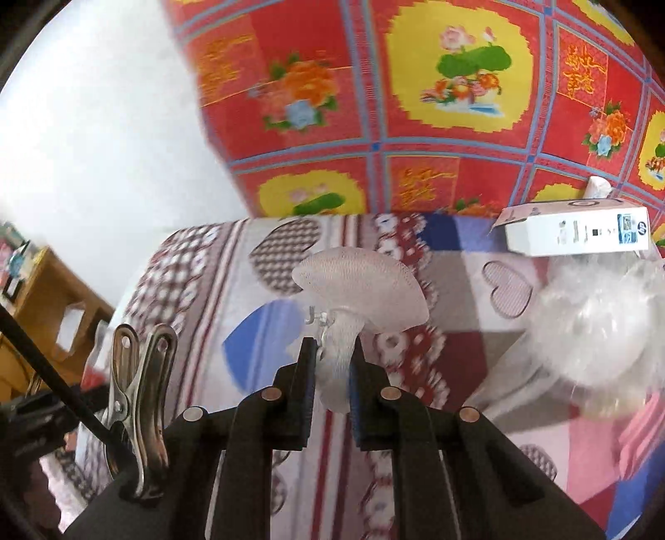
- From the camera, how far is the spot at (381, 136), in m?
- 0.196m.
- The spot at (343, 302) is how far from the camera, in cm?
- 12.2cm.
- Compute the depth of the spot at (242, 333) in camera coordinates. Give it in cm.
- 21.5cm.
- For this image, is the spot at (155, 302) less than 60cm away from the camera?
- Yes.
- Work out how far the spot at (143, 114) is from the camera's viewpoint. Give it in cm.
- 18.0cm.
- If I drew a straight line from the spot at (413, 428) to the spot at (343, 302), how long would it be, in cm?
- 7.0cm.
